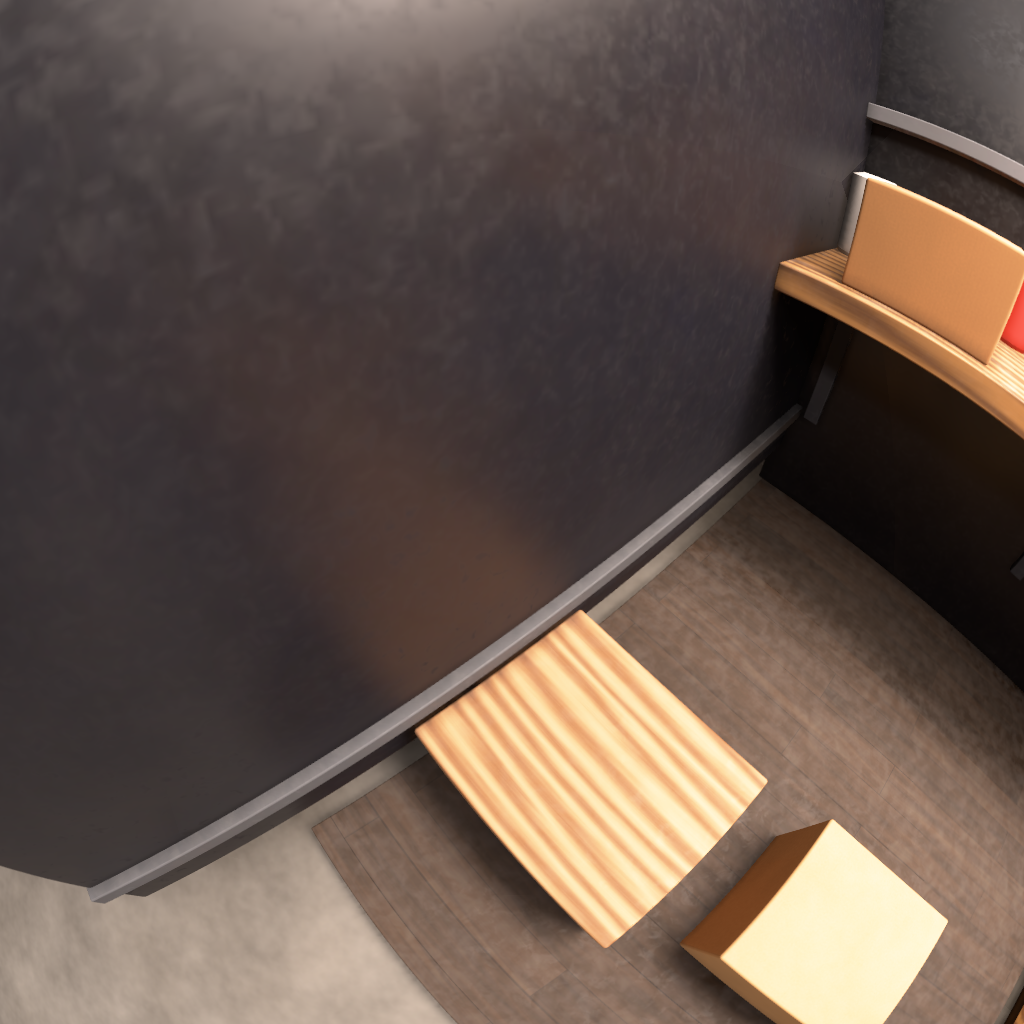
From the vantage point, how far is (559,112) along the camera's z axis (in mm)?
387

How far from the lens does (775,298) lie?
3.187 feet

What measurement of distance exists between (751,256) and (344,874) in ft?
5.653

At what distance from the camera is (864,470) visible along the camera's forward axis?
4.852ft

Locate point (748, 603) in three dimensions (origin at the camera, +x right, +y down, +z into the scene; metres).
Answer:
(0.807, 0.312, 1.513)

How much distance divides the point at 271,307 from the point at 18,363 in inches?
8.69

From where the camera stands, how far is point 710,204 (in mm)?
624

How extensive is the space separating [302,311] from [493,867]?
125.3 cm

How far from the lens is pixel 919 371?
1.135m

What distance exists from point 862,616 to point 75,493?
6.708 ft

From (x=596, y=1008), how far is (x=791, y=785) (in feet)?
2.654

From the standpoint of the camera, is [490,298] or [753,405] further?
[753,405]

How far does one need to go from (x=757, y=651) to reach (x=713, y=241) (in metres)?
1.230

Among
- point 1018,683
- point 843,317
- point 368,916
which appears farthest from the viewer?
point 1018,683

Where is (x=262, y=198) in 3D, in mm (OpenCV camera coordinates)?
(-192, -241, 287)

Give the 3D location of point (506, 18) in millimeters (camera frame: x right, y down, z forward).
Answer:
(-5, -453, 284)

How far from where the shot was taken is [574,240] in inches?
20.25

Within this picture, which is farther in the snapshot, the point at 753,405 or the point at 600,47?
the point at 753,405

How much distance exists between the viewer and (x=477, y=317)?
50.0cm

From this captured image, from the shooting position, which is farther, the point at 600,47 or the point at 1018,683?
the point at 1018,683

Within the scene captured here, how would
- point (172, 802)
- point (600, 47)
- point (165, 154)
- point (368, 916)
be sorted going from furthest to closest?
point (368, 916)
point (172, 802)
point (600, 47)
point (165, 154)

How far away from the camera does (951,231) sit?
0.553m

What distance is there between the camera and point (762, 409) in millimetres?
1340
